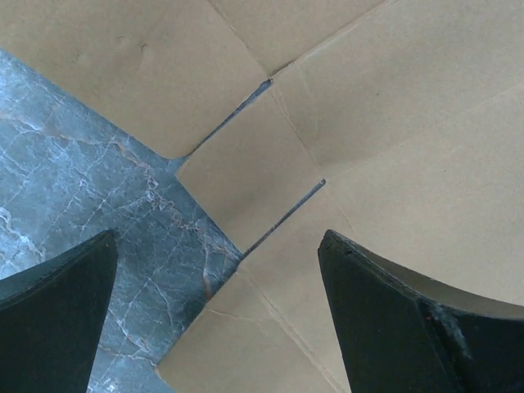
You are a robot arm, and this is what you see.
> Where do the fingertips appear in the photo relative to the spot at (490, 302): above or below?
Above
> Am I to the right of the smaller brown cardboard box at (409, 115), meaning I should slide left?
No
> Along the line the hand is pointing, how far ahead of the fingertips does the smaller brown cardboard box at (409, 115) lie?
3.0 inches
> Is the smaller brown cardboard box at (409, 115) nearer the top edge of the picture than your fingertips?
Yes
